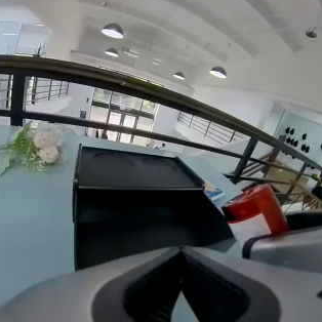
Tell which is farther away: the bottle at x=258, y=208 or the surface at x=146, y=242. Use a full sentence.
Of the bottle at x=258, y=208 and the surface at x=146, y=242, the more remote from the camera is the surface at x=146, y=242.
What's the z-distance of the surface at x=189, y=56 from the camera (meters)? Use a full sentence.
Looking through the camera, the surface at x=189, y=56 is about 5.463 m away.
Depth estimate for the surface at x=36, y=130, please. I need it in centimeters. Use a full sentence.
The distance from the camera to the surface at x=36, y=130 is 31.5 cm.
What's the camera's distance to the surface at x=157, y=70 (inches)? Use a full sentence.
The camera sees the surface at x=157, y=70 at a depth of 230.6 in.
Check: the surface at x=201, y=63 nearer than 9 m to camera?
Yep.
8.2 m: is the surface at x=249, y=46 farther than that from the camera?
Nope.
